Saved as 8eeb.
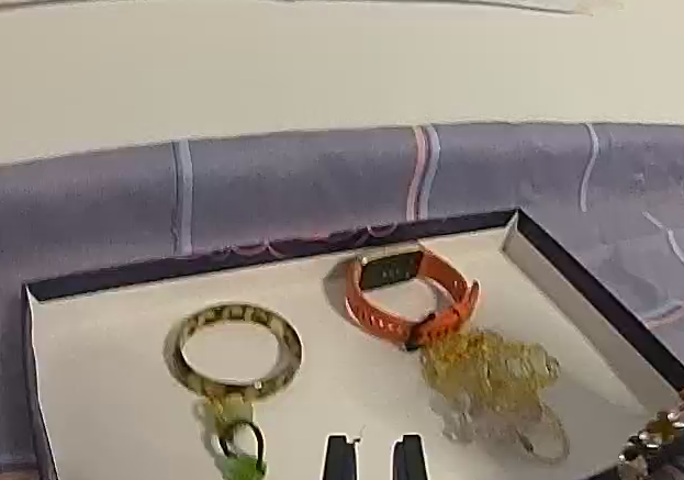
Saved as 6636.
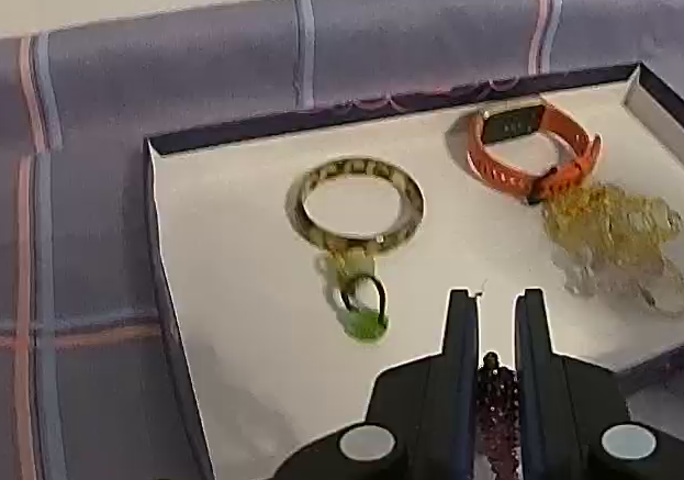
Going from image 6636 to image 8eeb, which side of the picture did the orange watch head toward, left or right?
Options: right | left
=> left
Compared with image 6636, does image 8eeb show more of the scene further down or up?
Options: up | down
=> up
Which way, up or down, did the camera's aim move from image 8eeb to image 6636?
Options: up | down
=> down
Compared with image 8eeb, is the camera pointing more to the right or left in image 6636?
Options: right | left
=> left
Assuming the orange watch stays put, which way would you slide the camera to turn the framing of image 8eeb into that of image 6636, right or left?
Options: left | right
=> left
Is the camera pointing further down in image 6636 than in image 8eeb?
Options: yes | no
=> yes
